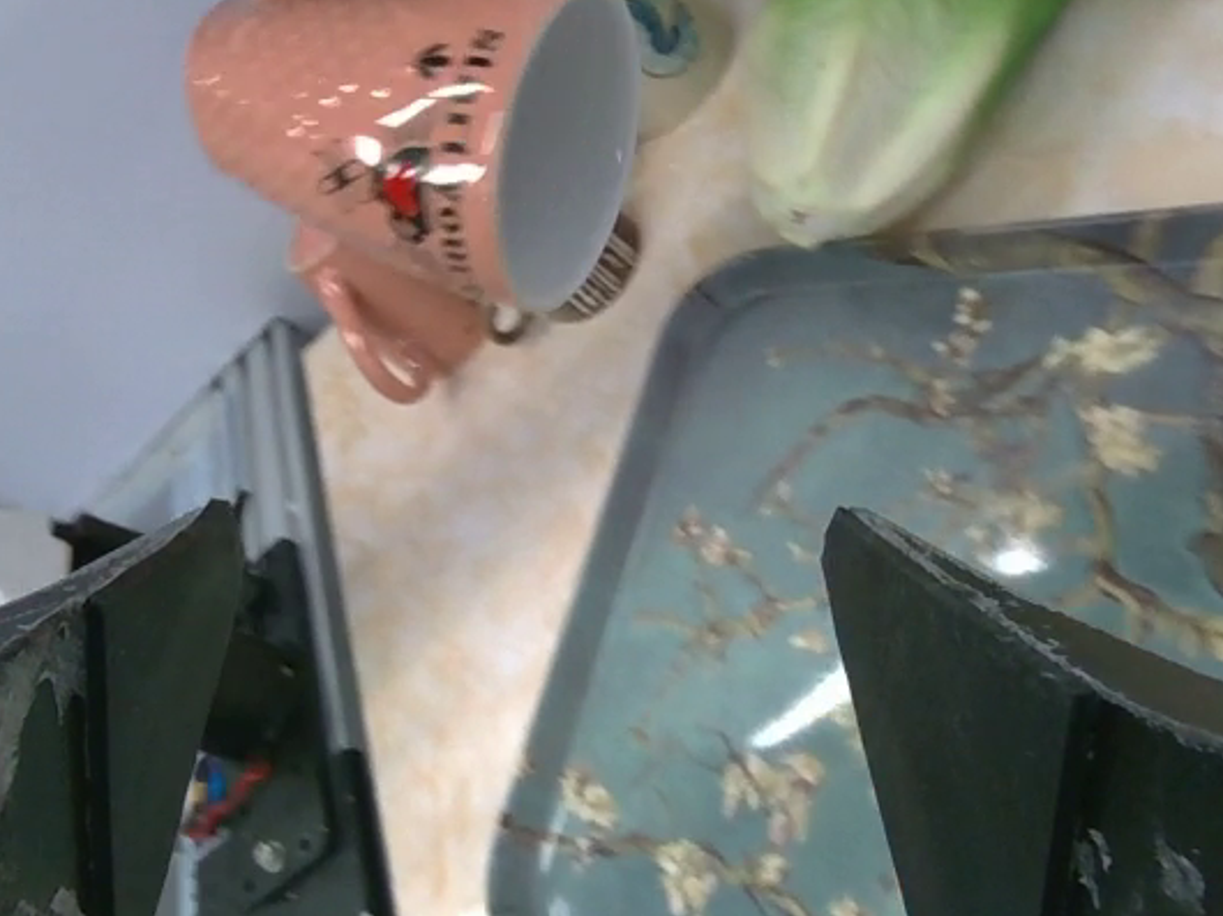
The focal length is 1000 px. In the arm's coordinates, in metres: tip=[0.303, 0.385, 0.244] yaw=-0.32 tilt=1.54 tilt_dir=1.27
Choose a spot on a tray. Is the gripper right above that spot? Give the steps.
Tray: pixel (970, 384)
Going straight down, the gripper lands at: (1013, 831)
Offset right in the picture ≈ 0.027 m, after correcting for the viewing angle (in raw pixels, the point is left of the landing spot)
Offset up in the picture ≈ 0.146 m
Picture right, in the arm's axes = (cos(yaw), sin(yaw)) = (cos(-0.32), sin(-0.32)) = (0.949, -0.315)
Picture up, in the arm's axes = (-sin(yaw), cos(yaw)) = (0.315, 0.949)
Move = offset right * picture right + offset up * picture up = 0.027 * (0.949, -0.315) + 0.146 * (0.315, 0.949) = (0.072, 0.130) m
New position = tip + move = (0.303, 0.385) + (0.072, 0.130) = (0.375, 0.515) m
Distance to move = sqrt(0.072^2 + 0.130^2) = 0.149 m
Lined up (within 0.02 m)? 0.149 >= 0.02, so no
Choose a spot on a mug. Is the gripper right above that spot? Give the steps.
Mug: pixel (418, 107)
Going straight down, the gripper lands at: (1013, 831)
Offset right in the picture ≈ -0.004 m
Offset up in the picture ≈ 0.077 m
Picture right, in the arm's axes = (cos(yaw), sin(yaw)) = (cos(-0.32), sin(-0.32)) = (0.949, -0.315)
Picture up, in the arm's axes = (-sin(yaw), cos(yaw)) = (0.315, 0.949)
Move = offset right * picture right + offset up * picture up = -0.004 * (0.949, -0.315) + 0.077 * (0.315, 0.949) = (0.020, 0.074) m
New position = tip + move = (0.303, 0.385) + (0.020, 0.074) = (0.323, 0.459) m
Distance to move = sqrt(0.020^2 + 0.074^2) = 0.077 m
Lined up (within 0.02 m)? 0.077 >= 0.02, so no
